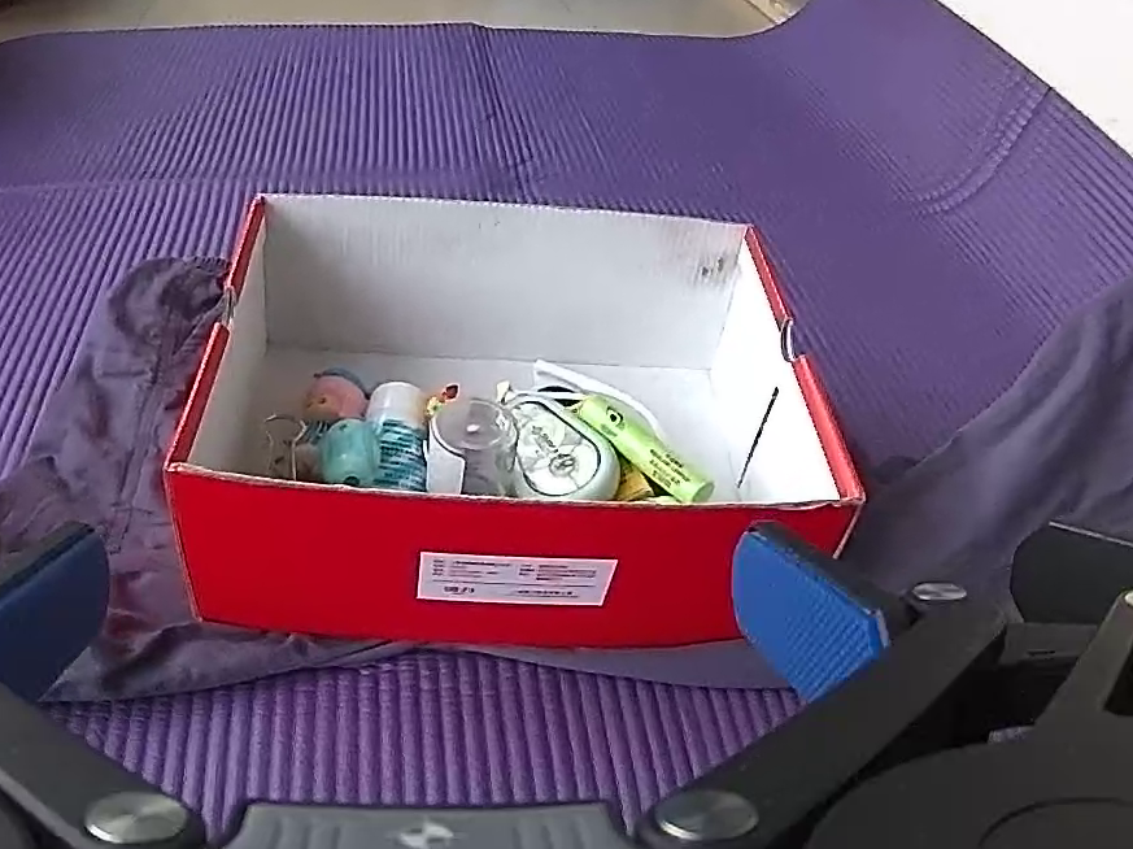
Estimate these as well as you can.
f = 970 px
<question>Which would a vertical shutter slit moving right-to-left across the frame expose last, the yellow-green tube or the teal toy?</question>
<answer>the teal toy</answer>
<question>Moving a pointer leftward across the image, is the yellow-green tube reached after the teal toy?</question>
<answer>no</answer>
